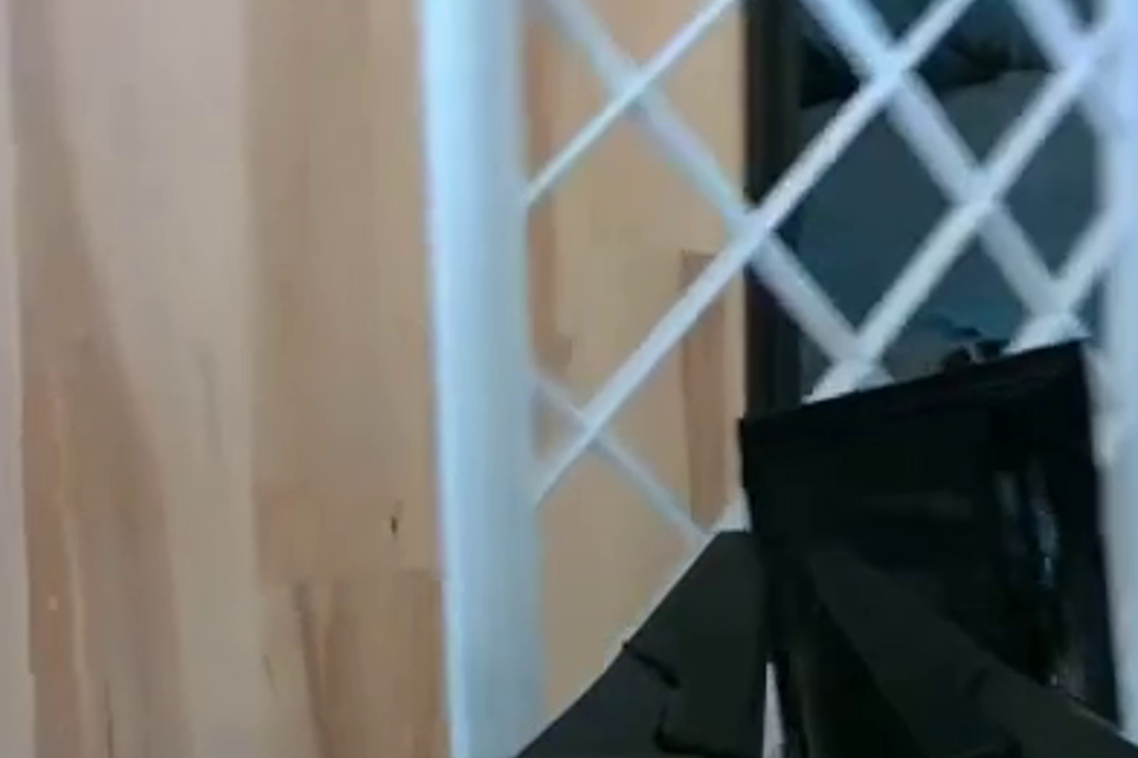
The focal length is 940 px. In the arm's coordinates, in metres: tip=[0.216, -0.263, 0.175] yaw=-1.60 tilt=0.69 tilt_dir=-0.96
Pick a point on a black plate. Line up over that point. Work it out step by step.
Black plate: at (930, 477)
Spot straight below the gripper: (400, 511)
Gap right in the picture ≈ 0.019 m
Gap up in the picture ≈ 0.012 m
Picture right, in the arm's axes = (cos(yaw), sin(yaw)) = (cos(-1.60), sin(-1.60)) = (-0.029, -1.000)
Picture up, in the arm's axes = (-sin(yaw), cos(yaw)) = (1.000, -0.029)
Move = gap right × picture right + gap up × picture up = 0.019 × (-0.029, -1.000) + 0.012 × (1.000, -0.029) = (0.011, -0.019) m
New position = tip + move = (0.216, -0.263) + (0.011, -0.019) = (0.227, -0.282) m
Length of the move = √(0.011² + (-0.019)²) = 0.022 m
Lined up before moving (within 0.02 m)? 0.022 ≥ 0.02, so no
